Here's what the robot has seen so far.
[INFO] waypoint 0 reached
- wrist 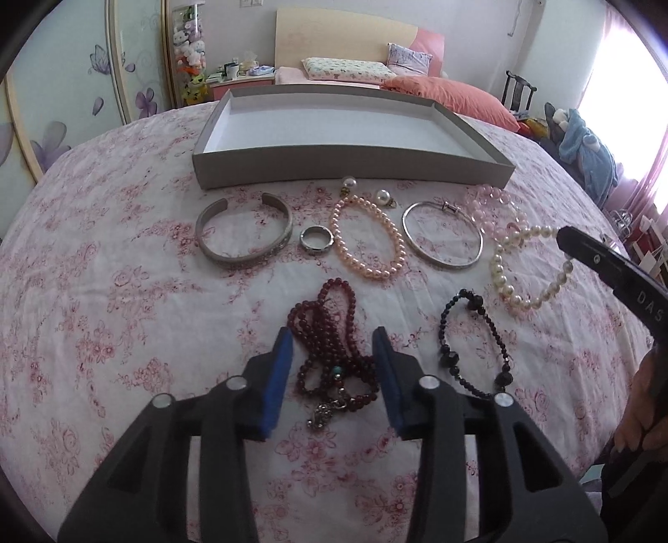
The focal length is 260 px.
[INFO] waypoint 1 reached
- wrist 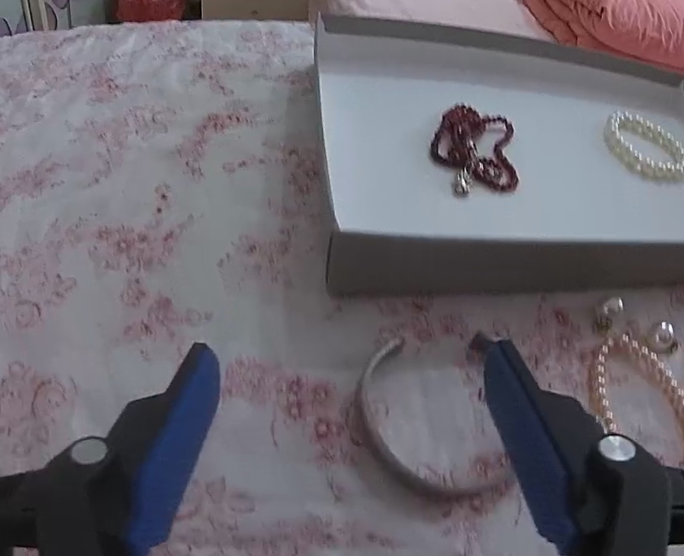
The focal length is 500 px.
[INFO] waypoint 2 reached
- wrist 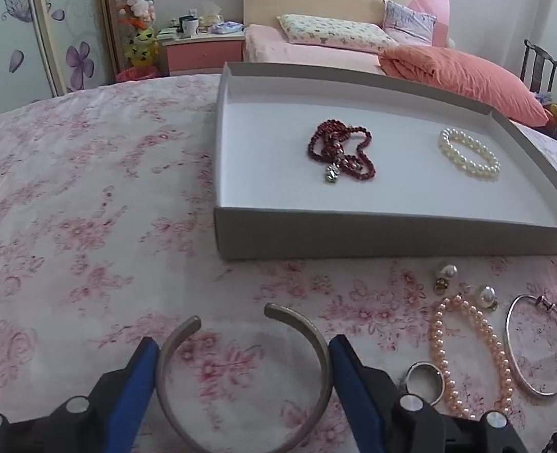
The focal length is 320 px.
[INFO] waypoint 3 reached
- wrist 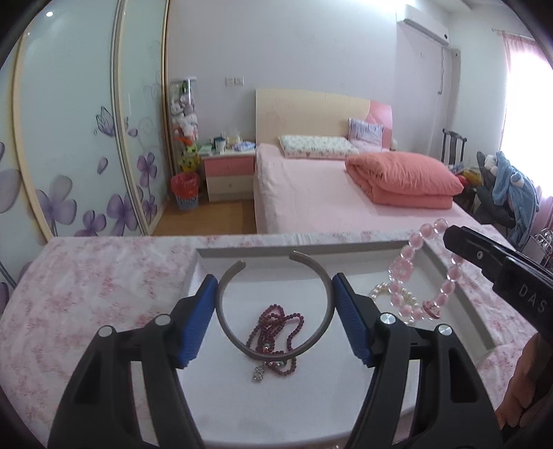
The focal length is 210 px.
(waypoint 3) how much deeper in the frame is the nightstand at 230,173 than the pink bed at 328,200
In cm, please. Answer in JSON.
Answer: {"result_cm": 70.8}
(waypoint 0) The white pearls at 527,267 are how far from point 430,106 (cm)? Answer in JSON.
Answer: {"result_cm": 31.7}
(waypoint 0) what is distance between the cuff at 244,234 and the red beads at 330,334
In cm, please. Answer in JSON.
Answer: {"result_cm": 9.0}
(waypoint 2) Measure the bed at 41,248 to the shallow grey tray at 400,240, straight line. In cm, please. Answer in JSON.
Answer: {"result_cm": 20.3}
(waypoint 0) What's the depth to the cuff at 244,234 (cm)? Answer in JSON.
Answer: {"result_cm": 16.5}
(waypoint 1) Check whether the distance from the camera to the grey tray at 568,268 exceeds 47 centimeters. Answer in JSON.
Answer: {"result": false}
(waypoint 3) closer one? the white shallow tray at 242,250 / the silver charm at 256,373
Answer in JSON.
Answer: {"result": "silver charm"}
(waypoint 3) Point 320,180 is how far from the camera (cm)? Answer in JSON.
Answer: {"result_cm": 130.2}
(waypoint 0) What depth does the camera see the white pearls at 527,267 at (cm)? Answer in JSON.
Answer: {"result_cm": 18.0}
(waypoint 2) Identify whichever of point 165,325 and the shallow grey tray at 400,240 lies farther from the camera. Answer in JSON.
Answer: {"result": "shallow grey tray at 400,240"}
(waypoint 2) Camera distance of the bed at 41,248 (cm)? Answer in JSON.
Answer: {"result_cm": 14.9}
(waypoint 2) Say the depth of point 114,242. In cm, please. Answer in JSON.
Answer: {"result_cm": 15.7}
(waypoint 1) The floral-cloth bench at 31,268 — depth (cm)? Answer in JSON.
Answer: {"result_cm": 18.9}
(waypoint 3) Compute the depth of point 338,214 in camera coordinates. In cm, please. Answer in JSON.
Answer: {"result_cm": 98.9}
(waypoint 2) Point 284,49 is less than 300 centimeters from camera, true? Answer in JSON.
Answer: {"result": true}
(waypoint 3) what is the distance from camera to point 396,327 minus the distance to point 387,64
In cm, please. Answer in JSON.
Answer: {"result_cm": -153.5}
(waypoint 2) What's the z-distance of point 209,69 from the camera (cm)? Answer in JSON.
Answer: {"result_cm": 168.8}
